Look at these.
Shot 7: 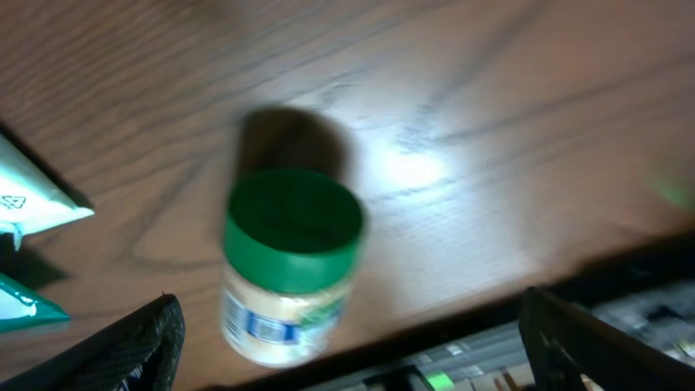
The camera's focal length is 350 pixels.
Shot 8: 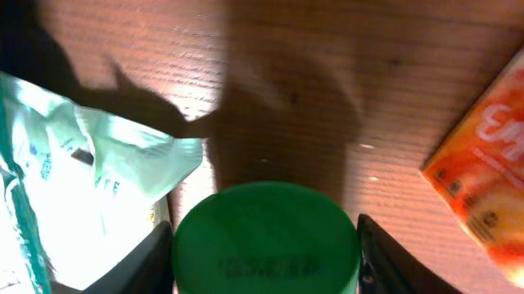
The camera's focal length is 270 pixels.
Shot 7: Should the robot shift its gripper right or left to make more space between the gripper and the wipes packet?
right
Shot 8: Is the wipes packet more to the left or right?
right
